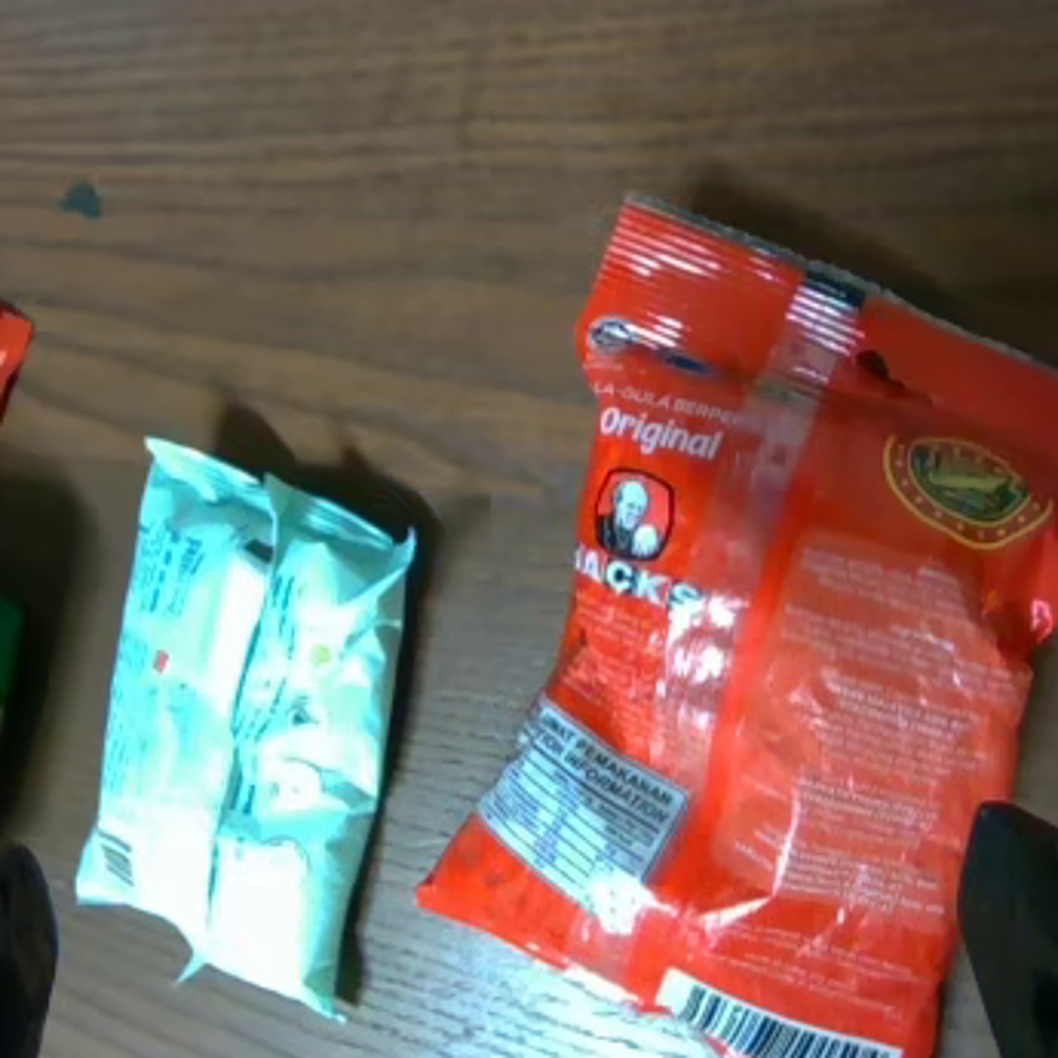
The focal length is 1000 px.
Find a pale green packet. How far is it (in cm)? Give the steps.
Location: (262, 608)
Opposite edges: (207, 964), (287, 487)
Size in the image = √((287 - 207)² + (964 - 487)²) = 484 px
Actual size ≈ 11.8 cm
Depth = focal length × actual size / size in the image = 1000 × 11.8 / 484 = 24.4 cm
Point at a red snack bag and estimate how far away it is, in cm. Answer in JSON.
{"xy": [869, 501], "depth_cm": 17.1}
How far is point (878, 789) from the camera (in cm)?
16.7
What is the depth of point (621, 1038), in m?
0.222
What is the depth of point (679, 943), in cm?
18.2
